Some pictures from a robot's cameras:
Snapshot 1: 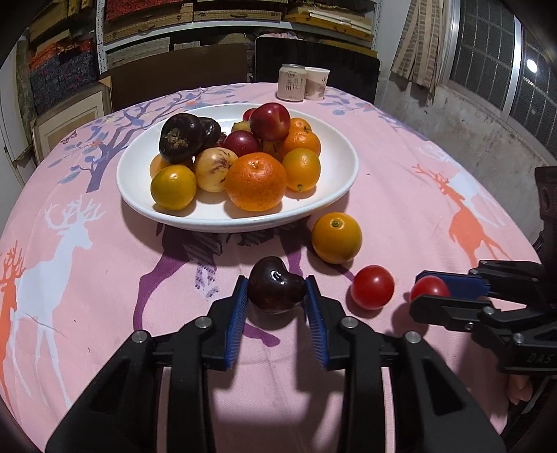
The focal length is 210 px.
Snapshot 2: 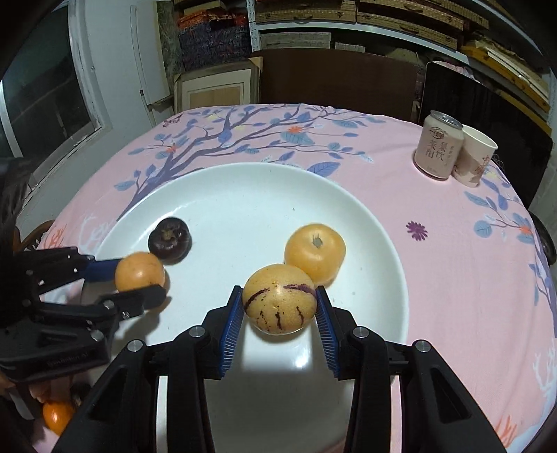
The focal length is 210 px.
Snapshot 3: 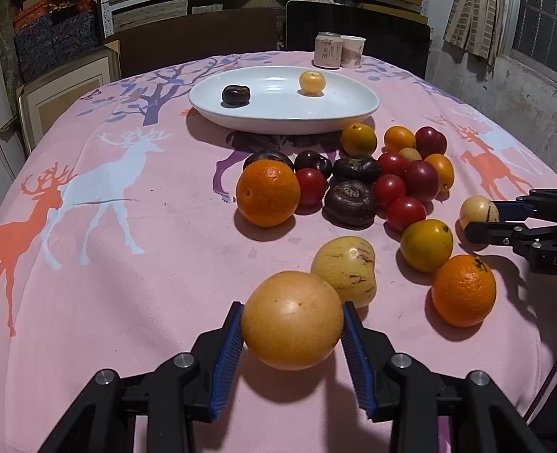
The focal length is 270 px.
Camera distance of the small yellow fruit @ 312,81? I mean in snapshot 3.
375 mm
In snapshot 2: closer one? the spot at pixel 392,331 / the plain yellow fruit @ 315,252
The spot at pixel 392,331
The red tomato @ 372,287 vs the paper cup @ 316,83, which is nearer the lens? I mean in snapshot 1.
The red tomato
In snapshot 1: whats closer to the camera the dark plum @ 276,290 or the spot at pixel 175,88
The dark plum @ 276,290
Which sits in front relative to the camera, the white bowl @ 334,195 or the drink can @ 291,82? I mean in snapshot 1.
The white bowl
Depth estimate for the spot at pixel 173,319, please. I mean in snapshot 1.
119 mm
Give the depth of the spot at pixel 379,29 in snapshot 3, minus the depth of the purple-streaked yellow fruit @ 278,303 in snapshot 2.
1116 mm
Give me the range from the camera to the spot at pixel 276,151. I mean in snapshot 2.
295 mm
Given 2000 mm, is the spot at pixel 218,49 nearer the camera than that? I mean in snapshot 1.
Yes
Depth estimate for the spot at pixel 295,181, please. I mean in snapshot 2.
201 mm
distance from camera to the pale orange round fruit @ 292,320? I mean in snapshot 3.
96 mm
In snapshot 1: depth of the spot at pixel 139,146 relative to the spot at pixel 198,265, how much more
55 mm
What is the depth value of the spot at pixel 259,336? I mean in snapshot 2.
135 mm
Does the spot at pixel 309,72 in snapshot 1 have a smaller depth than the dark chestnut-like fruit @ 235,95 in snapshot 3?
No
